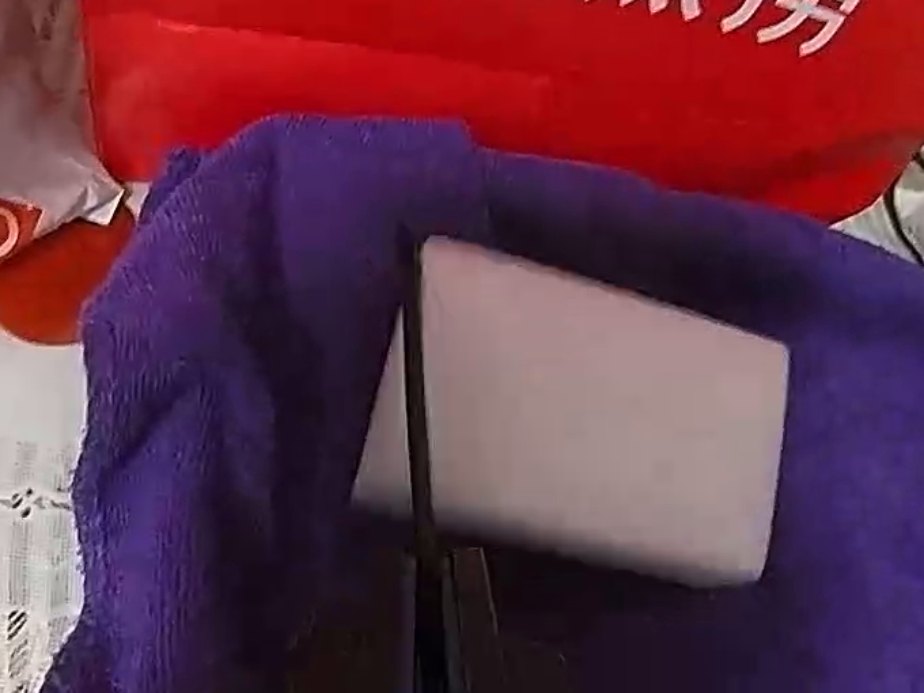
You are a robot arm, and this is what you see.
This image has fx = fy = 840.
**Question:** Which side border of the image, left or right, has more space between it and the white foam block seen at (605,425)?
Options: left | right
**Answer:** left

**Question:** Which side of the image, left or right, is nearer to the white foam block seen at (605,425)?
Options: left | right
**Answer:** right

